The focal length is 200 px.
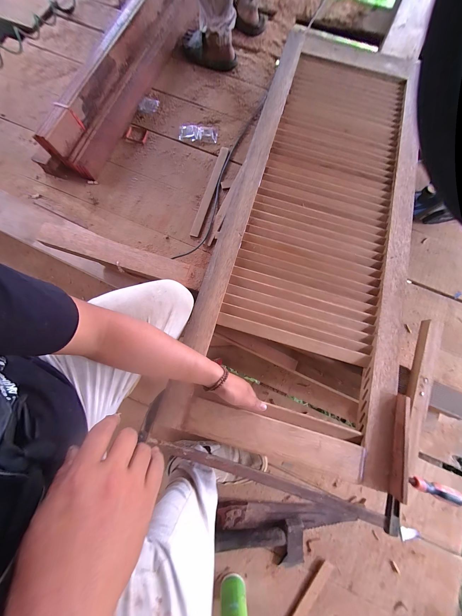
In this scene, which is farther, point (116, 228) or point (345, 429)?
point (116, 228)

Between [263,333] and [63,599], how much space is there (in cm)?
42.6

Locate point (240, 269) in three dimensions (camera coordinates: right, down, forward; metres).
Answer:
(0.025, -0.098, 0.523)

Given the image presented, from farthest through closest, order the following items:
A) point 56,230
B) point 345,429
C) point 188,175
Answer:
point 188,175
point 56,230
point 345,429

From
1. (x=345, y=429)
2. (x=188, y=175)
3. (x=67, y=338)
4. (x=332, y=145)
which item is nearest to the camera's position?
(x=67, y=338)

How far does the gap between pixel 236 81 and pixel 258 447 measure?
132.2 centimetres

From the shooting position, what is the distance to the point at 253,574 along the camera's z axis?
1.813ft

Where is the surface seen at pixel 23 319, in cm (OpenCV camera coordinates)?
(-20.7, 1.2, 20.4)

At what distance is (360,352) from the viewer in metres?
0.492

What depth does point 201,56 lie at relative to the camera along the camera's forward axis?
79.6cm

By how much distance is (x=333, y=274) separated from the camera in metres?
0.536

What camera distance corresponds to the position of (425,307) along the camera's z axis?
0.689m

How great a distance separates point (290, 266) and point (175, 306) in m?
0.308

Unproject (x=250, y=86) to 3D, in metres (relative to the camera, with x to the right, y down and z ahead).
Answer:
(0.079, -0.912, 0.842)

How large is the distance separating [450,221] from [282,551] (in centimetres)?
117.7

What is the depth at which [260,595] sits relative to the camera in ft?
1.778

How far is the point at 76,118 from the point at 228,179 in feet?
1.748

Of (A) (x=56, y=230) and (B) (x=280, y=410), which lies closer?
(B) (x=280, y=410)

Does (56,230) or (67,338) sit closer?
(67,338)

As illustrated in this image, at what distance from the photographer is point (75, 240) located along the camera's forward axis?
538 millimetres

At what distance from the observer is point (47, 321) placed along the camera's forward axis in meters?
0.226

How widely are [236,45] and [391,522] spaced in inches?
67.20

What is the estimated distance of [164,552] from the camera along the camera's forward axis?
10.61 inches
